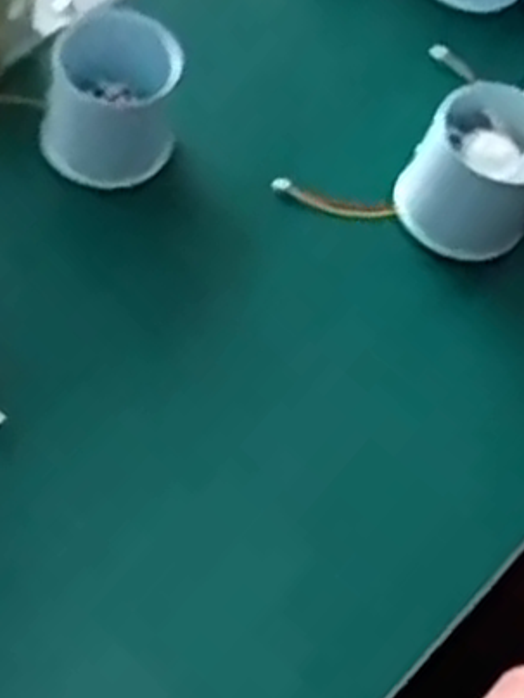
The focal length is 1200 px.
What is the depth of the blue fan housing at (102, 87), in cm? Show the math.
Edge pixels: (112, 6), (112, 190)
Real size ≈ 7.6 cm
Apparent size = 190 − 6 = 184 px
Distance = focal length × real size ÷ apparent size = 1200 × 7.6 ÷ 184 = 49.6 cm
